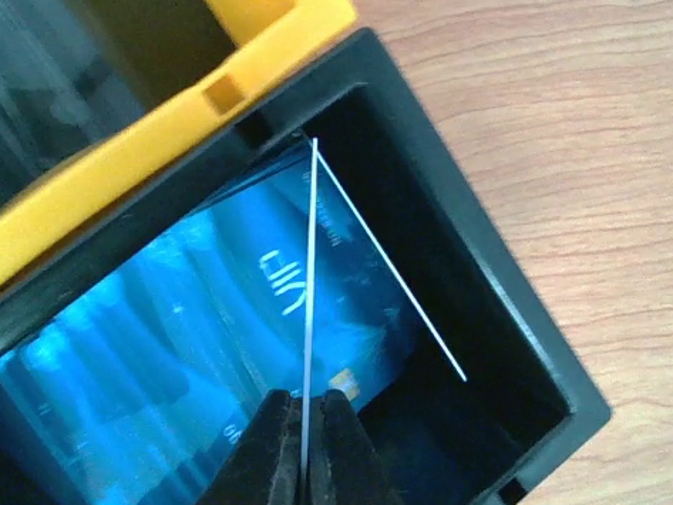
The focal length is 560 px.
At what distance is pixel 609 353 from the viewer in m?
0.25

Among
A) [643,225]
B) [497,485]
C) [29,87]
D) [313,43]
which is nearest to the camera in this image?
[313,43]

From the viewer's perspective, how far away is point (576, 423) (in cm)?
15.2

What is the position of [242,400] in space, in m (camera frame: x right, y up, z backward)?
(-0.031, -0.048, -0.183)

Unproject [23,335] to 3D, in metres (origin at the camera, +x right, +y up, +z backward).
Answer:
(-0.063, -0.017, -0.109)

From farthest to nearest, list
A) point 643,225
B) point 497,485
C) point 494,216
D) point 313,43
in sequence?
point 643,225 > point 494,216 > point 497,485 > point 313,43

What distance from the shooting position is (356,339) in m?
0.19

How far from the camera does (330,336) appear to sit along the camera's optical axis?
7.41 inches

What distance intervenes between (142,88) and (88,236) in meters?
0.09

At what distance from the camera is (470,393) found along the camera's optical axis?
0.18 m

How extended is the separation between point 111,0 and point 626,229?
0.723 feet

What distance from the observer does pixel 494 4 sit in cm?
21.2

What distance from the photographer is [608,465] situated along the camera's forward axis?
25.7cm

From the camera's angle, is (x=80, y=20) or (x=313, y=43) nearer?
(x=313, y=43)

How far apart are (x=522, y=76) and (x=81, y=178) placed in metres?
0.17

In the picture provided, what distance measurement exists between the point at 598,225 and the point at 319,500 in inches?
8.35

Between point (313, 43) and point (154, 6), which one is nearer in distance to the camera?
point (313, 43)

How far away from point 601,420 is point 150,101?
0.17 metres

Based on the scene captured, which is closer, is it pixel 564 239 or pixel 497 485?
pixel 497 485

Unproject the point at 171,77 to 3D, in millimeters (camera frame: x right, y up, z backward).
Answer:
(-55, 59, -181)

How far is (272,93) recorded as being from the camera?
0.12m

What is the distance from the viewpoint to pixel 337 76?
11.9 centimetres

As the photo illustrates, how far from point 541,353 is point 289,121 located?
0.09 meters
